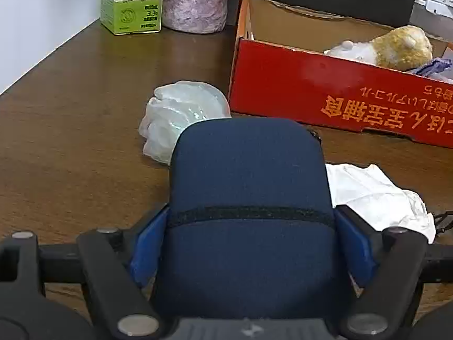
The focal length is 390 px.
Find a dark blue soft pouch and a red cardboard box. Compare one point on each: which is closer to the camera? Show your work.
Dark blue soft pouch: at (251, 185), depth ≈ 13.3 cm
Red cardboard box: at (361, 101), depth ≈ 35.0 cm
Compare the depths: 13.3 < 35.0
Closer to the camera: dark blue soft pouch
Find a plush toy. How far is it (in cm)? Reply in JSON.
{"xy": [405, 46], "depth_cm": 41.3}
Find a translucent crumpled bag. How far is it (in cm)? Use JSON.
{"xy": [177, 112], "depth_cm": 23.8}
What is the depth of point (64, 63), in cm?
39.2
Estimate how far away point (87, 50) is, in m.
0.440
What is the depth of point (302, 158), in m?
0.143
